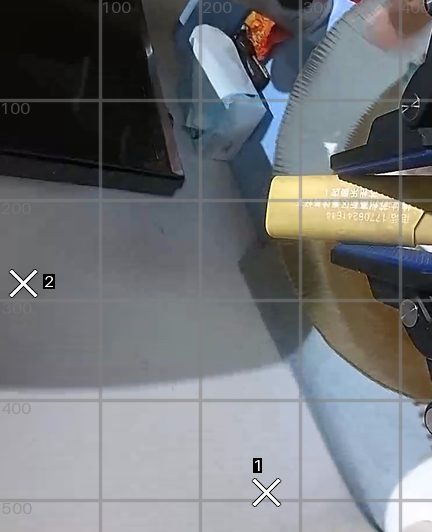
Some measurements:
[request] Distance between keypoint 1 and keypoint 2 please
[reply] approximately 9.0 inches
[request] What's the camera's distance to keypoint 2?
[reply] approximately 8.7 inches
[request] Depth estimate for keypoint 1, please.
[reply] approximately 9.0 inches
